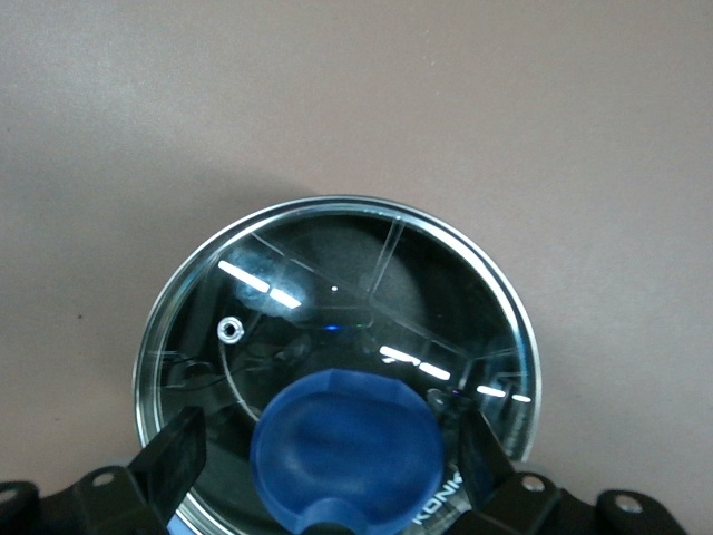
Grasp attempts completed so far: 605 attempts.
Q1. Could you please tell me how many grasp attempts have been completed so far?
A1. So far, 605 grasp attempts have been completed.

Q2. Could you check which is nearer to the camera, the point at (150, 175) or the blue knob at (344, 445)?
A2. blue knob at (344, 445)

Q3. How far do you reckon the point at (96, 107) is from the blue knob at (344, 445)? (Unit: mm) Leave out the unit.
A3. 235

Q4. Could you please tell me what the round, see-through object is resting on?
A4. It is resting on a plain beige-grey surface.

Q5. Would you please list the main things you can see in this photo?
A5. Glass lid, blue knob, black gripper fingers, beige-grey surface.

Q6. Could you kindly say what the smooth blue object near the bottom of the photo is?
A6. It is the knob of a glass lid.

